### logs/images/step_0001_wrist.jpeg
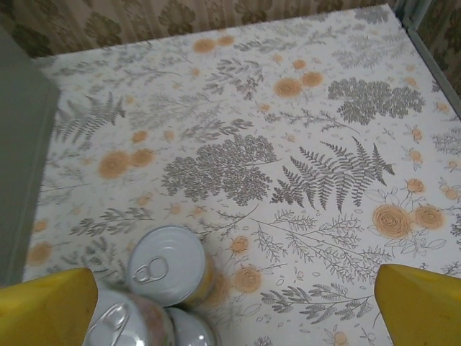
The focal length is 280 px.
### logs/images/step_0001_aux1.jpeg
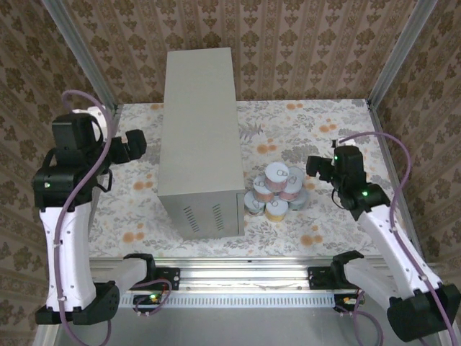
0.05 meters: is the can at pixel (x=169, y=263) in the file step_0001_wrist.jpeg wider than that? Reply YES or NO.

YES

